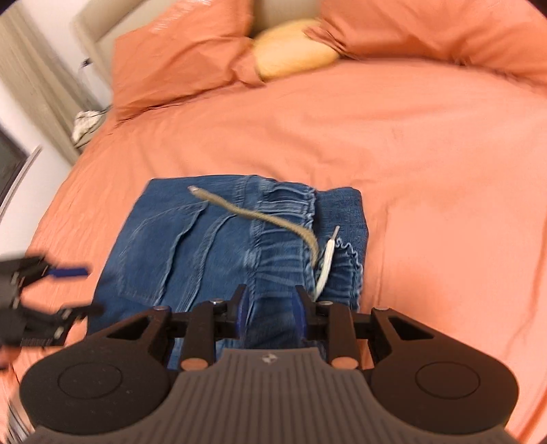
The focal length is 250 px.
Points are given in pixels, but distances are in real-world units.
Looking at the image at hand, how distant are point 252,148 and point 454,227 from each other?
289 mm

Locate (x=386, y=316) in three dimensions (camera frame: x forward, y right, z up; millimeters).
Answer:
(79, 39, -31)

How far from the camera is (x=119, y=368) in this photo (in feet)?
0.155

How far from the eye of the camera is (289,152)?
329 mm

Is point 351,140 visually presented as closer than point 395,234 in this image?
No

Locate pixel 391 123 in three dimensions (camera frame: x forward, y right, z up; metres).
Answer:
(0.292, 0.156, 0.141)

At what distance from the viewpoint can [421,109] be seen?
286mm

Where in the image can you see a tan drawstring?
[253, 213]

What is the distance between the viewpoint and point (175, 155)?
1.462 feet

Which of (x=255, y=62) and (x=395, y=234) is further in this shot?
(x=255, y=62)

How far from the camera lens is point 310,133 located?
0.335 m

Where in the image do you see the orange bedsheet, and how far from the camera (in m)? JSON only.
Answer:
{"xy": [427, 170], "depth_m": 0.239}

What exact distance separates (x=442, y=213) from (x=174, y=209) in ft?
1.060

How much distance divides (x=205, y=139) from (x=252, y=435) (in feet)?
1.518

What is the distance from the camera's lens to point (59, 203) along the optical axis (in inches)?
25.22

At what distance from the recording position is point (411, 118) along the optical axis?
28.4cm

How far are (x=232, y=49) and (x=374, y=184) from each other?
0.477 metres

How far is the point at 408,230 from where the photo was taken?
0.715 ft
